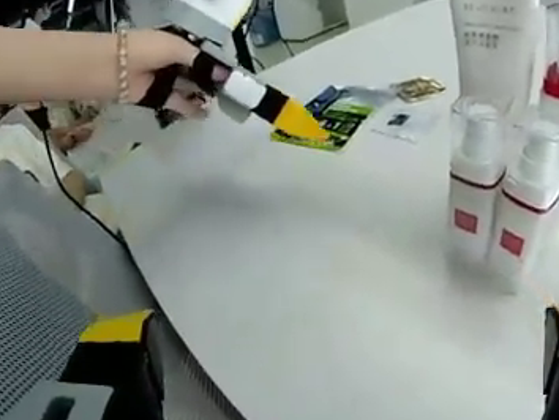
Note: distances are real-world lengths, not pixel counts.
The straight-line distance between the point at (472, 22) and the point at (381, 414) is 23 cm.
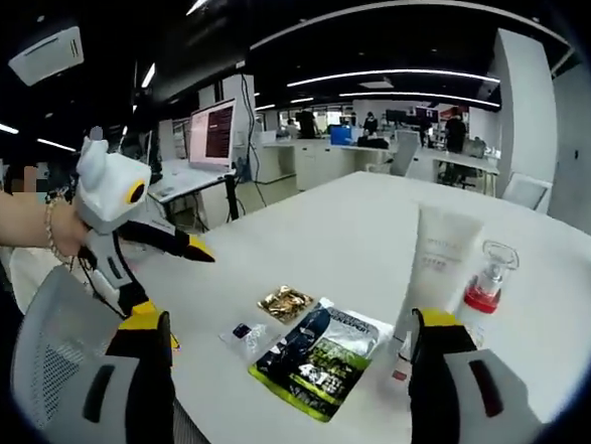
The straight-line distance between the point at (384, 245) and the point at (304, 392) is 36 cm.
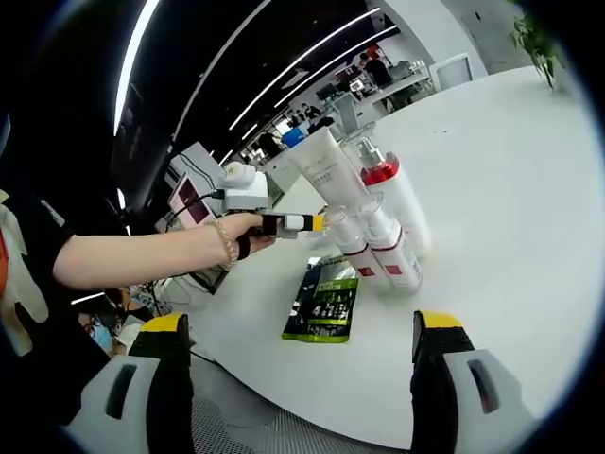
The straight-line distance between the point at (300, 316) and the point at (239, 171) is 23 cm.
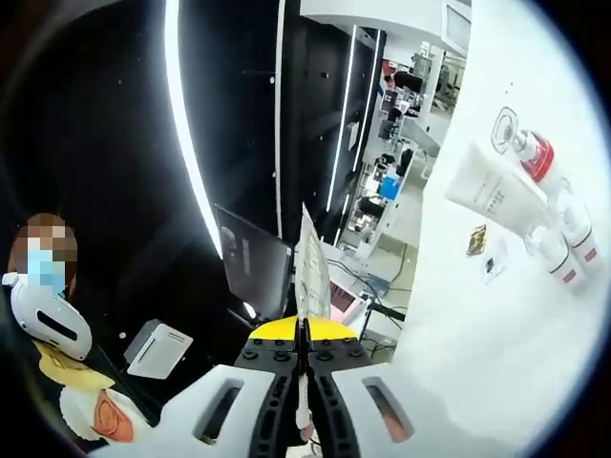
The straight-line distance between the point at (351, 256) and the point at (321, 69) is 387 cm.
